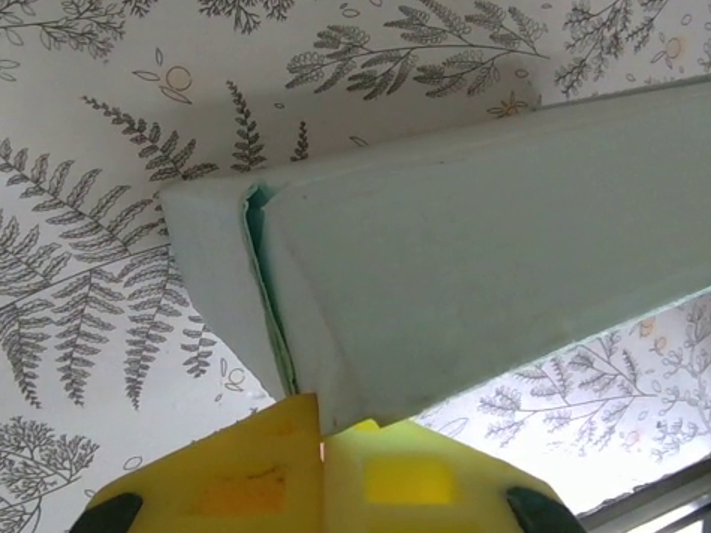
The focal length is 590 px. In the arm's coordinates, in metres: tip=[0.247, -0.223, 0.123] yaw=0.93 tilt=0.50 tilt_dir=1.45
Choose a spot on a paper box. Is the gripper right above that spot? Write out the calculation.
Paper box: pixel (376, 279)
Going straight down, the gripper lands at: (217, 300)
Gap right in the image ≈ 0.010 m
Gap up in the image ≈ 0.024 m
Image right, in the arm's axes = (cos(yaw), sin(yaw)) = (cos(0.93), sin(0.93)) = (0.598, 0.802)
Image up, in the arm's axes = (-sin(yaw), cos(yaw)) = (-0.802, 0.598)
Move = gap right × image right + gap up × image up = 0.010 × (0.598, 0.802) + 0.024 × (-0.802, 0.598) = (-0.013, 0.022) m
Goal = tip + move = (0.247, -0.223) + (-0.013, 0.022) = (0.234, -0.201) m
Length of the move = √((-0.013)² + 0.022²) = 0.026 m
Lined up (within 0.02 m)? 0.026 ≥ 0.02, so no
